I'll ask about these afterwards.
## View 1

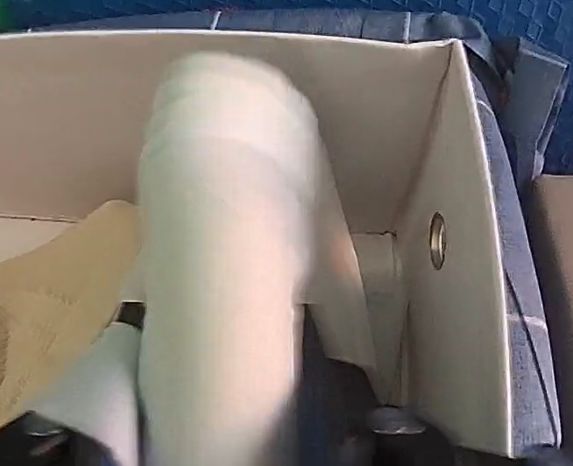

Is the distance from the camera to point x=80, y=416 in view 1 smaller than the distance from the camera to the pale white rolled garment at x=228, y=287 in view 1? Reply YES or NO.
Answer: YES
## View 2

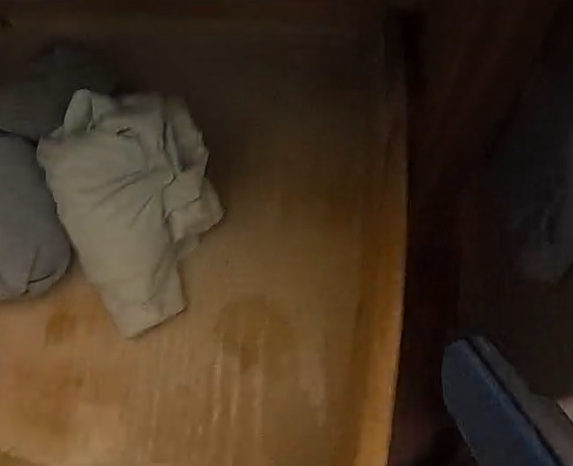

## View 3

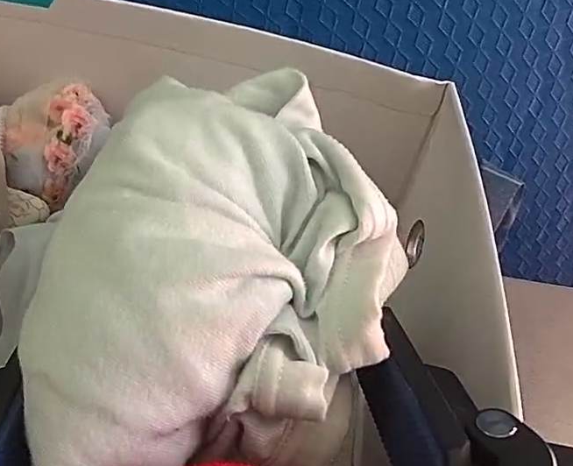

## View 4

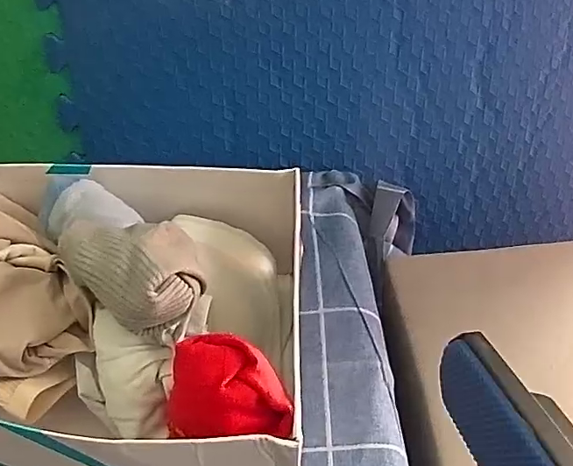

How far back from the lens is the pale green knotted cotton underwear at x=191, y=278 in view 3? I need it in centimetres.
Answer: Estimated at 8 cm.
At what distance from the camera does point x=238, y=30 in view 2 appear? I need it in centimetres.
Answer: Depth: 32 cm.
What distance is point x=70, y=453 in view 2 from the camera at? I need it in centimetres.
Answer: Around 24 cm.
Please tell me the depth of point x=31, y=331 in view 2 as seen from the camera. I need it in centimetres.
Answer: I'd say 26 cm.
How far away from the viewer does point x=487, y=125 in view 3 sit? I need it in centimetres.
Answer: 42 cm, roughly.
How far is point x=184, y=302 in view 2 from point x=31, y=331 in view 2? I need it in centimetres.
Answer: About 8 cm, straight-line.
